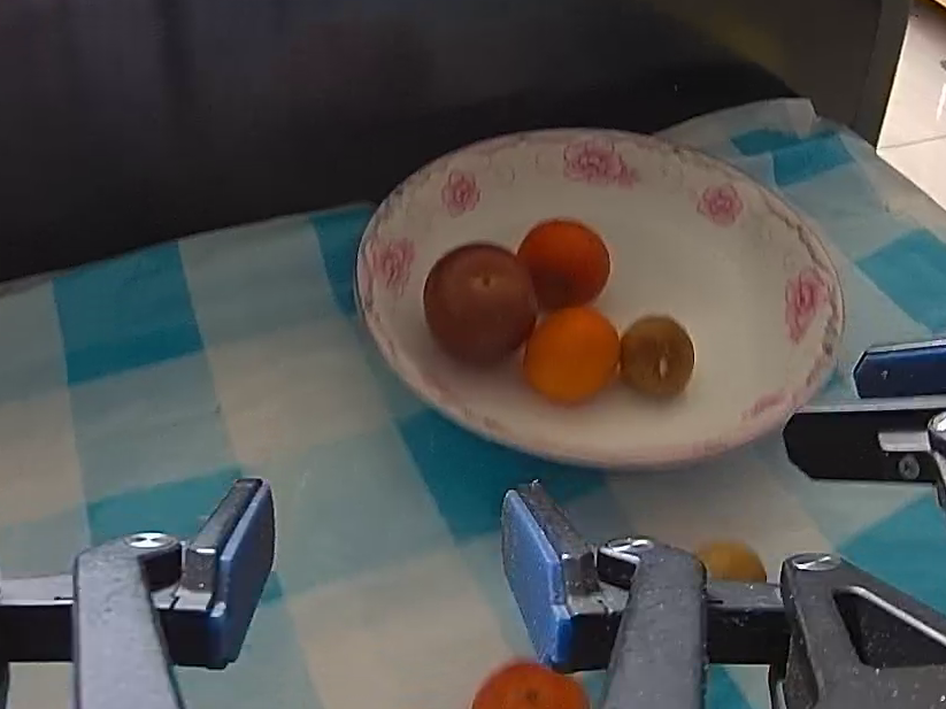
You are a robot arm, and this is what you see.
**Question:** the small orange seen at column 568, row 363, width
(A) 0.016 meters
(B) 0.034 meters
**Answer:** B

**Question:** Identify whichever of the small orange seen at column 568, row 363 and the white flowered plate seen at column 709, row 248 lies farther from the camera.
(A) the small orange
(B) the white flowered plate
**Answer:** B

